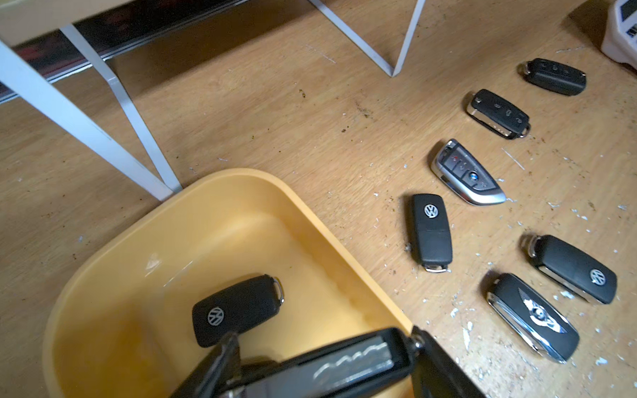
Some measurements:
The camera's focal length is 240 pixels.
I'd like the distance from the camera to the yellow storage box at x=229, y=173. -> It's roughly 17.7cm from the lens.
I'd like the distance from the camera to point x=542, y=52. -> It's roughly 34.0cm from the lens.
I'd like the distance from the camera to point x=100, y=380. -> It's roughly 14.1cm from the lens.
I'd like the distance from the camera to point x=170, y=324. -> It's roughly 19.3cm from the lens.
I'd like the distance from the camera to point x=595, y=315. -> It's roughly 20.7cm from the lens.
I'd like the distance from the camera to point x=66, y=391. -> It's roughly 12.3cm from the lens.
